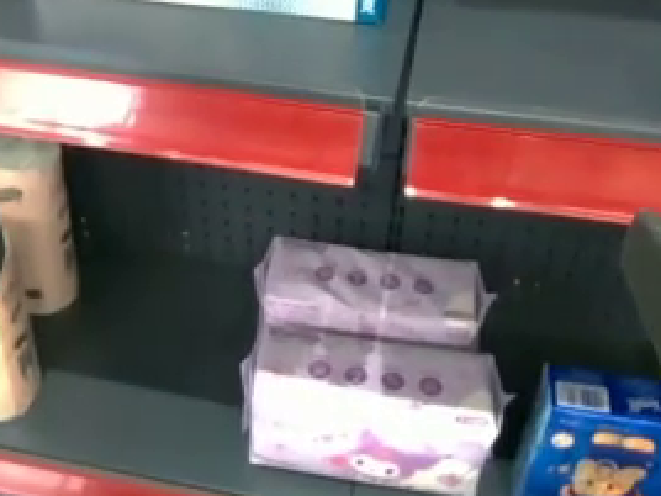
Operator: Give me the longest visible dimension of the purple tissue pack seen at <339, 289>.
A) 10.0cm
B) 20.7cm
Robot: B)
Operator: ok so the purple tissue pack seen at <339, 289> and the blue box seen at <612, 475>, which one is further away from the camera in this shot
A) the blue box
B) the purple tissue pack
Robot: B)
